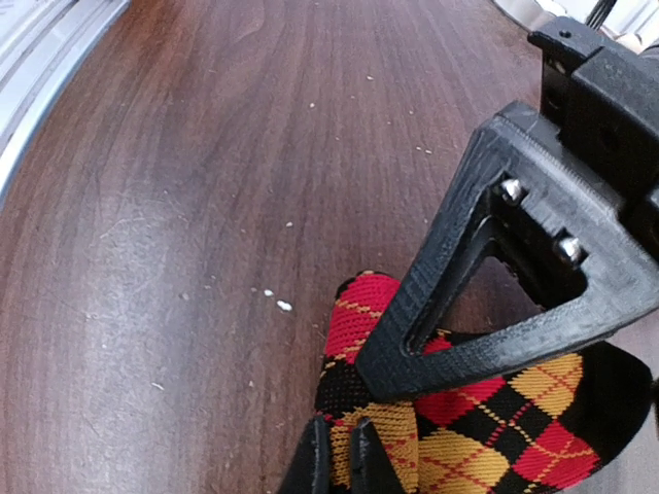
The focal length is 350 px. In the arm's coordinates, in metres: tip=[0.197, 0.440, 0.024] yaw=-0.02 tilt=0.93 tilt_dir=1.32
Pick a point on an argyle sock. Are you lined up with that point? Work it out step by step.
Argyle sock: pixel (533, 429)
Going straight down, the gripper lands at: (340, 431)
Offset right in the image ≈ 0.085 m
Offset up in the image ≈ -0.010 m
Image right, in the arm's axes = (cos(yaw), sin(yaw)) = (cos(-0.02), sin(-0.02)) = (1.000, -0.020)
Image up, in the arm's axes = (-sin(yaw), cos(yaw)) = (0.020, 1.000)
Move = offset right · image right + offset up · image up = 0.085 · (1.000, -0.020) + (-0.010) · (0.020, 1.000) = (0.085, -0.012) m
Goal = tip + move = (0.197, 0.440) + (0.085, -0.012) = (0.282, 0.428) m
Length of the move = √(0.085² + (-0.012)²) = 0.086 m
Lined up (within 0.02 m)? 0.086 ≥ 0.02, so no
